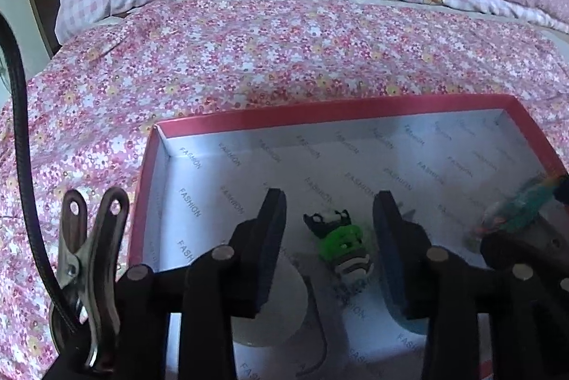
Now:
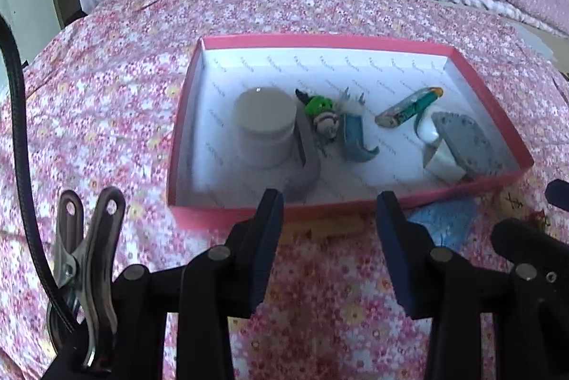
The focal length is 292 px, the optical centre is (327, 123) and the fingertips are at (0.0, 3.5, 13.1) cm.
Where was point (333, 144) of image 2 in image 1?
[365, 292]
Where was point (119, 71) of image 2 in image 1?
[65, 165]
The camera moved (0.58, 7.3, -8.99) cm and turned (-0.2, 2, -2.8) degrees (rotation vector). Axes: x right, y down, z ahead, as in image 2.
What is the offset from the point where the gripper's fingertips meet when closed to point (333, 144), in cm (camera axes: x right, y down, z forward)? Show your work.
In image 1: (365, 292)
Lens distortion: too large to triangulate
Depth by eye: about 22.5 cm
Right of the camera = (x - centre x) * depth / focal length = (333 - 327) * 22.5 / 292 = 0.5 cm
Down from the camera = (y - centre y) * depth / focal length = (144 - 123) * 22.5 / 292 = 1.6 cm
From the fingertips = (right, down, depth) - fingertips = (0.5, 1.6, 22.5) - (0.0, 3.5, 13.1) = (0.5, -1.9, 9.4) cm
Would closing now pinch that exact spot? no
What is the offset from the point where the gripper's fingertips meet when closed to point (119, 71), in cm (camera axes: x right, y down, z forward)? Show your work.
In image 1: (65, 165)
Lens distortion: too large to triangulate
Depth by eye: about 23.6 cm
Right of the camera: about -20.9 cm
Down from the camera: about -5.2 cm
From the fingertips = (right, down, depth) - fingertips = (-20.9, -5.2, 23.6) - (0.0, 3.5, 13.1) = (-20.9, -8.7, 10.5) cm
Would closing now pinch that exact spot? no
